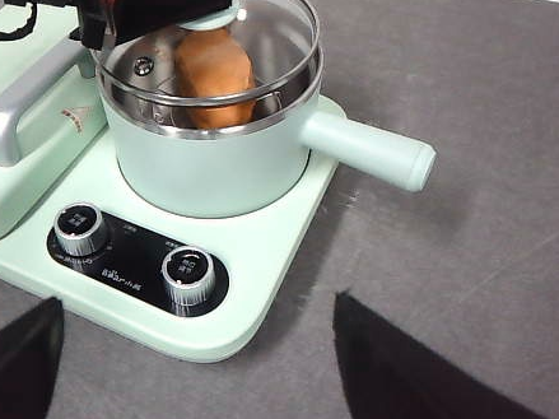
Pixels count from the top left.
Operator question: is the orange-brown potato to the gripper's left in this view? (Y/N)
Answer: N
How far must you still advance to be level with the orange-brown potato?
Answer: Around 28.0cm
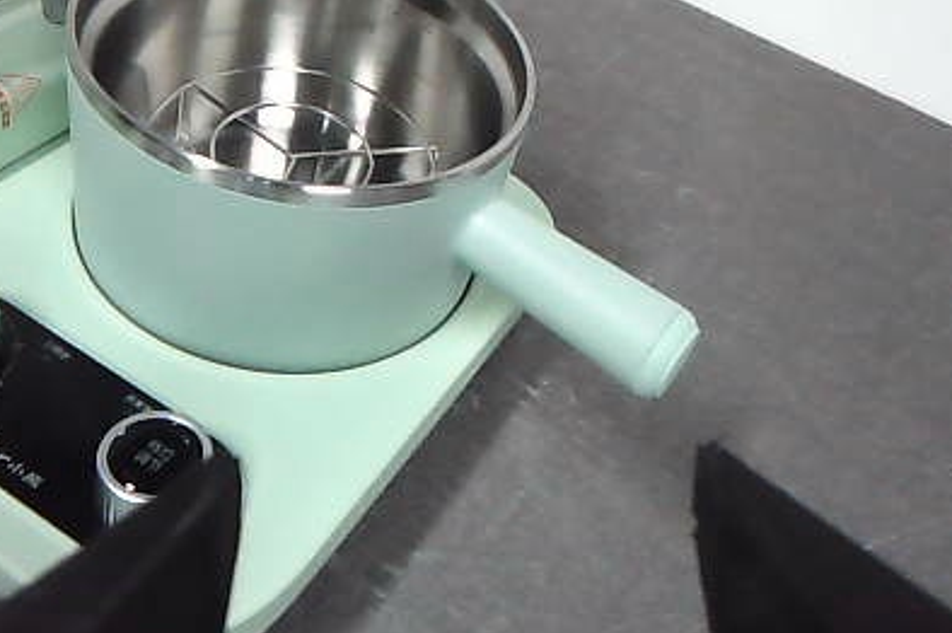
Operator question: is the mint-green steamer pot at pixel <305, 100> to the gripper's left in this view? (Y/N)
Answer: Y
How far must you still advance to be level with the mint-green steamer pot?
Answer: Around 30.7cm
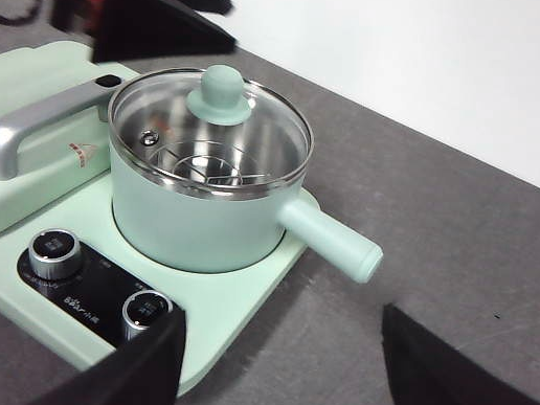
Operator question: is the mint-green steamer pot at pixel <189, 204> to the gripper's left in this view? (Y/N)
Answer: Y
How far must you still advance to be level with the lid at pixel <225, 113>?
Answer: Around 24.1cm
